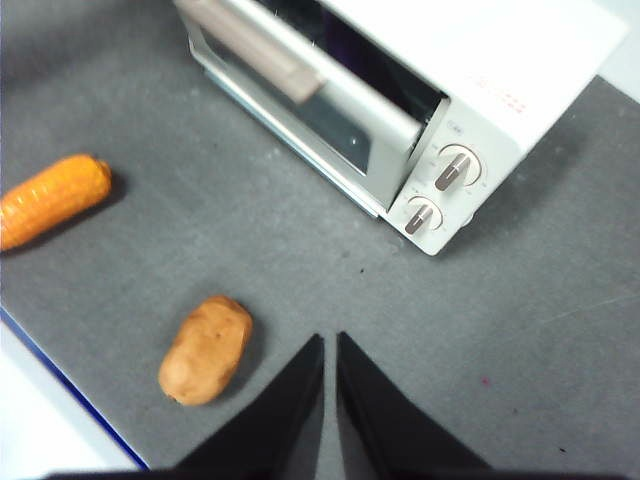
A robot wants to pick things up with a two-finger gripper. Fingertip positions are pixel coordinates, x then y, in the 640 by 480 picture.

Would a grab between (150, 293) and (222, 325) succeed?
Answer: No

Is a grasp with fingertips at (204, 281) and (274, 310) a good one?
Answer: No

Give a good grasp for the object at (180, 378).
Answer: [[165, 336], [253, 365]]

